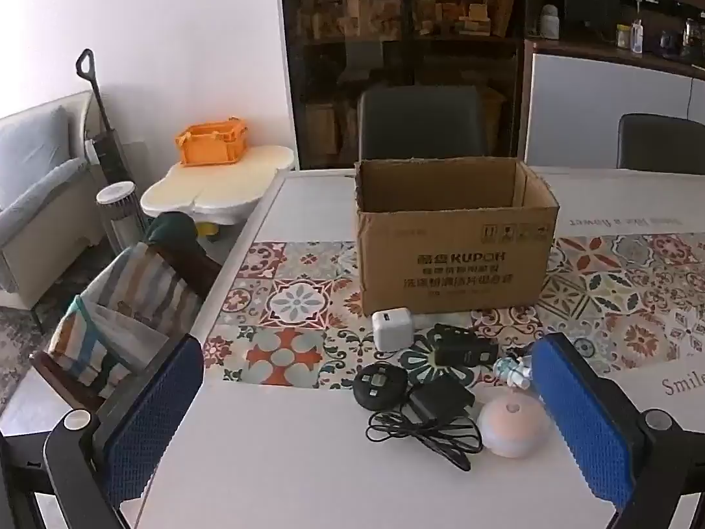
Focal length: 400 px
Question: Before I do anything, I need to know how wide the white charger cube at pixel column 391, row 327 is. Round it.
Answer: roughly 4 cm

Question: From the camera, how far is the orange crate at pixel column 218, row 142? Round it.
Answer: Its depth is about 162 cm.

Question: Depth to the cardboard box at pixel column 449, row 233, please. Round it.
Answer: Somewhere near 43 cm.

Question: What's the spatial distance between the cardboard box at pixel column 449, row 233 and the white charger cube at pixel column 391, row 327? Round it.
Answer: It's about 12 cm.

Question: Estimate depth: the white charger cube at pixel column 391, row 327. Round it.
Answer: I'd estimate 44 cm.

